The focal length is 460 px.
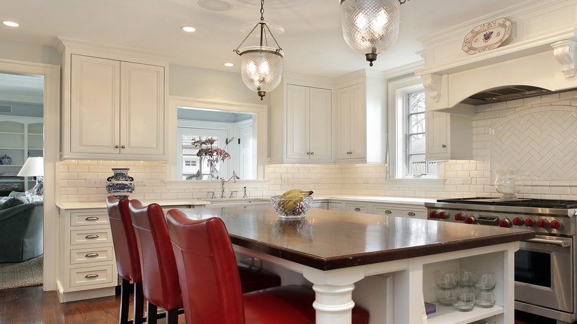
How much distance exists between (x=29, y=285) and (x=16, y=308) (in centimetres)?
90

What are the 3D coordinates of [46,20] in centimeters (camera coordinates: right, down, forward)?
(-195, -115, 411)

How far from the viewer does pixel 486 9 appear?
137 inches

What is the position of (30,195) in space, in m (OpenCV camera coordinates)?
(-4.10, 0.57, 7.99)

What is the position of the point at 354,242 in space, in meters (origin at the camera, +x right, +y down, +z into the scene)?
(0.24, 0.29, 1.62)

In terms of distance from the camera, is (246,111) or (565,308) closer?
(565,308)

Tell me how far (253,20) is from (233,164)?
415 centimetres

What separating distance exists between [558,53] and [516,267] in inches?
62.0

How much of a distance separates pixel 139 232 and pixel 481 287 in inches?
60.6

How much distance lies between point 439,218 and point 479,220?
15.9 inches

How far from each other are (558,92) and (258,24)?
2.46 metres

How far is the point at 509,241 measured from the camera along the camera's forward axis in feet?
5.64

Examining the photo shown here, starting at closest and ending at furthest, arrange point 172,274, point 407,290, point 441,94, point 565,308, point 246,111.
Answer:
point 407,290 < point 172,274 < point 565,308 < point 441,94 < point 246,111

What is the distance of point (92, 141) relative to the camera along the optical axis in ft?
15.4

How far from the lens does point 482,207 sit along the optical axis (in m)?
3.43

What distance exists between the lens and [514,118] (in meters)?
4.00

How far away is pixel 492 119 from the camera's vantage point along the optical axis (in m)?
4.23

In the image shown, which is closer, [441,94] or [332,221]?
[332,221]

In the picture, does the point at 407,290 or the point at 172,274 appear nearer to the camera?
the point at 407,290

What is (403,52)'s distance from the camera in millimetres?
4722

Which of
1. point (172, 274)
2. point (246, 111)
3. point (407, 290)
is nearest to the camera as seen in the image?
point (407, 290)

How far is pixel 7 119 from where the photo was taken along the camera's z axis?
349 inches

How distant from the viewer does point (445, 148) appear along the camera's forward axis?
434 cm
